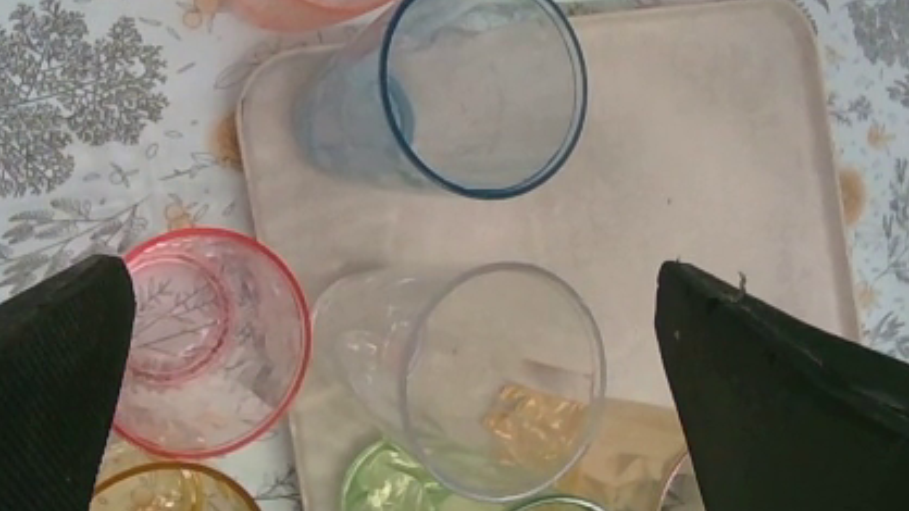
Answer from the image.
[request] If the camera were pointing due south, would the blue-tinted tumbler near (477,81) be east or west of the pink tumbler near (209,335)?
[reply] west
[request] Sliding the pink tumbler near (209,335) straight sideways in the image until it meets the blue-tinted tumbler near (477,81), which direction would it travel: right or left?
[reply] right
[request] If your eyes travel down the frame, which of the pink tumbler near (209,335) or the blue-tinted tumbler near (477,81) is the final one they meet?
[reply] the pink tumbler
[request] If y increases upward from the bottom of the image, is the y of the blue-tinted tumbler near (477,81) minus the y of the pink tumbler near (209,335) positive or negative?
[reply] positive
